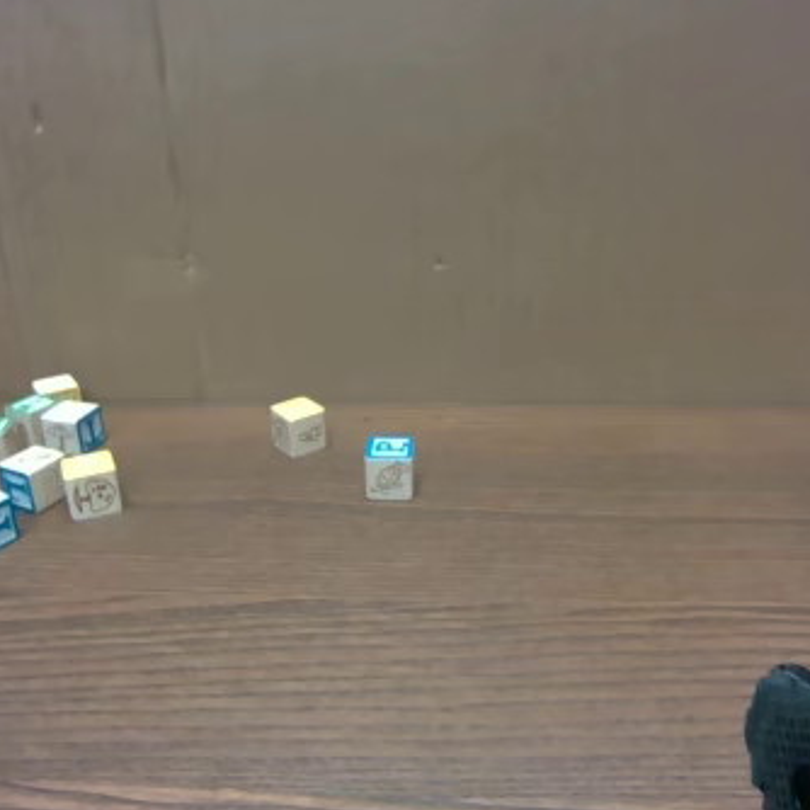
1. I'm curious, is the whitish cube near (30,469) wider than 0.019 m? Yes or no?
Yes.
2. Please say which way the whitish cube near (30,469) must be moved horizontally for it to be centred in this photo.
Right.
